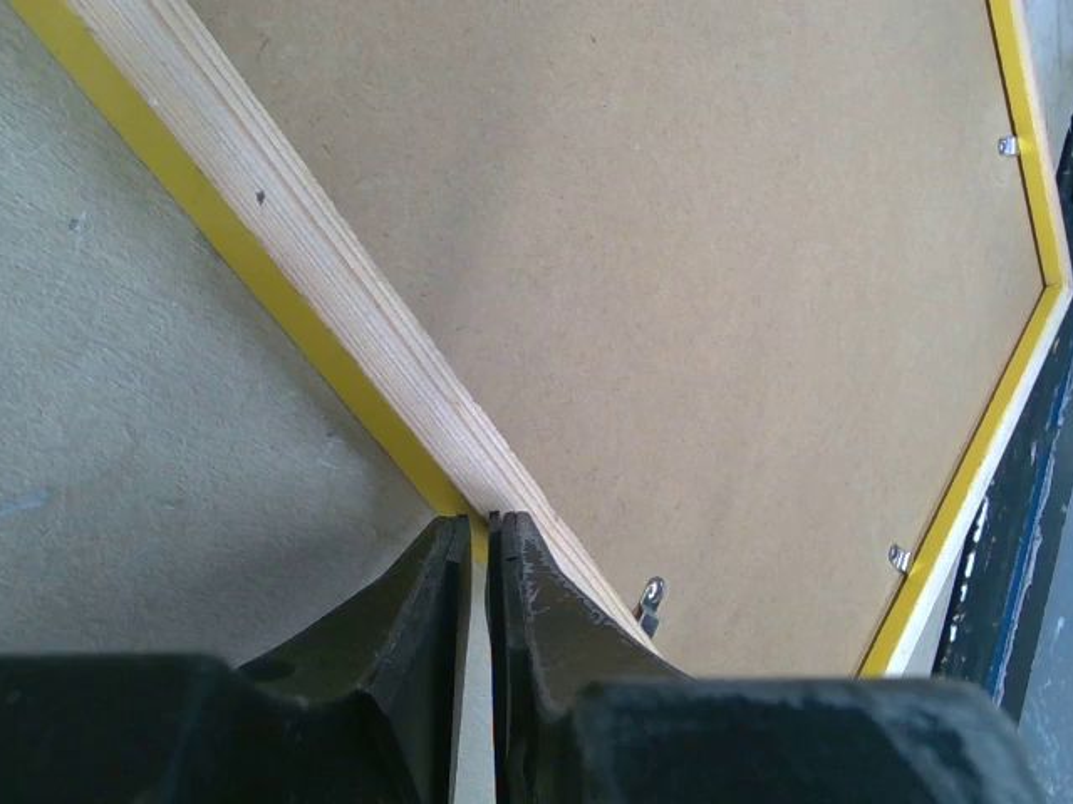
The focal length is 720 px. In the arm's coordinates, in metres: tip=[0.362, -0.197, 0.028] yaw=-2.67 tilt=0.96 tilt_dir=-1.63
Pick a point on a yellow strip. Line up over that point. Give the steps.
Yellow strip: at (126, 109)
Where the gripper would land: (445, 518)
Offset right in the image ≈ -0.064 m
Offset up in the image ≈ 0.072 m
Image right, in the arm's axes = (cos(yaw), sin(yaw)) = (cos(-2.67), sin(-2.67)) = (-0.891, -0.454)
Image up, in the arm's axes = (-sin(yaw), cos(yaw)) = (0.454, -0.891)
Move = offset right · image right + offset up · image up = -0.064 · (-0.891, -0.454) + 0.072 · (0.454, -0.891) = (0.090, -0.035) m
New position = tip + move = (0.362, -0.197) + (0.090, -0.035) = (0.452, -0.232) m
Distance to move = √(0.090² + (-0.035)²) = 0.097 m
Lined up before the move (within 0.02 m)? 0.097 ≥ 0.02, so no
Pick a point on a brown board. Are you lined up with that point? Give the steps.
Brown board: at (679, 196)
Where the gripper would land: (445, 518)
Offset right in the image ≈ 0.069 m
Offset up in the image ≈ 0.080 m
Image right, in the arm's axes = (cos(yaw), sin(yaw)) = (cos(-2.67), sin(-2.67)) = (-0.891, -0.454)
Image up, in the arm's axes = (-sin(yaw), cos(yaw)) = (0.454, -0.891)
Move = offset right · image right + offset up · image up = 0.069 · (-0.891, -0.454) + 0.080 · (0.454, -0.891) = (-0.025, -0.103) m
New position = tip + move = (0.362, -0.197) + (-0.025, -0.103) = (0.337, -0.300) m
Distance to move = √((-0.025)² + (-0.103)²) = 0.106 m
Lined up (within 0.02 m)? 0.106 ≥ 0.02, so no
